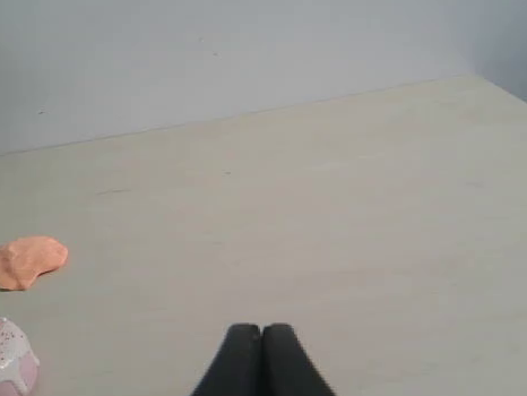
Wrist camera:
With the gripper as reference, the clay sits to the left.
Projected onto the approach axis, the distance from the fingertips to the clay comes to 31.9 centimeters.
